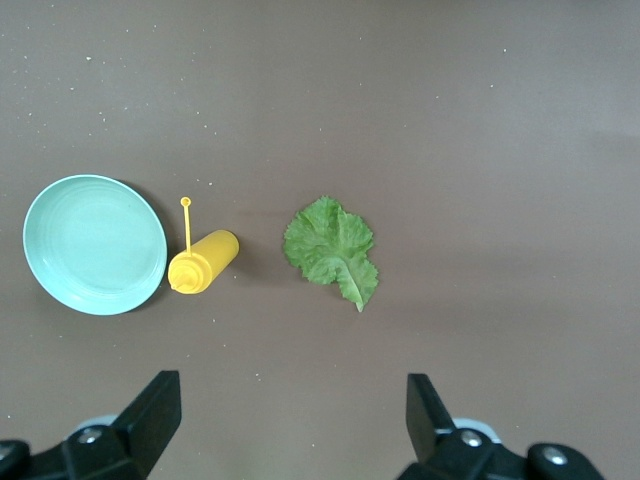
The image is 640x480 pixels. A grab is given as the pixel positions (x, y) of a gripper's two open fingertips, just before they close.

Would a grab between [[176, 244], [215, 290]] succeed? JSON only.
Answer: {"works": true}

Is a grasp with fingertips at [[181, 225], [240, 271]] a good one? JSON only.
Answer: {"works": false, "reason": "slips"}

